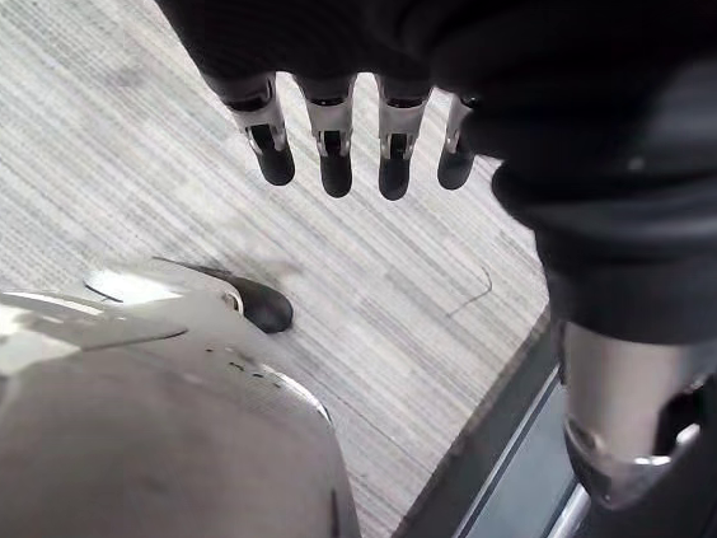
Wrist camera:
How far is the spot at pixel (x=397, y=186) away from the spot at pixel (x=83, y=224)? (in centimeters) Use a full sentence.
A string stretched from the spot at pixel (x=397, y=186) to the spot at pixel (x=83, y=224) would measure 51.4 centimeters.

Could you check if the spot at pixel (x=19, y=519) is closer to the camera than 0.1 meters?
Yes.

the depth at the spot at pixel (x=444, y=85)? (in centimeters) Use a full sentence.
The range from the camera to the spot at pixel (x=444, y=85) is 6.7 centimeters.

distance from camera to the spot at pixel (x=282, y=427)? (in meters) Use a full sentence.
Seen from the camera, the spot at pixel (x=282, y=427) lies at a depth of 0.136 meters.

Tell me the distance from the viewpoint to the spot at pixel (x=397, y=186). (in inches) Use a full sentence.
From the viewpoint of this photo, the spot at pixel (x=397, y=186) is 7.4 inches away.

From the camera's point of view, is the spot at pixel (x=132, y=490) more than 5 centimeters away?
Yes.

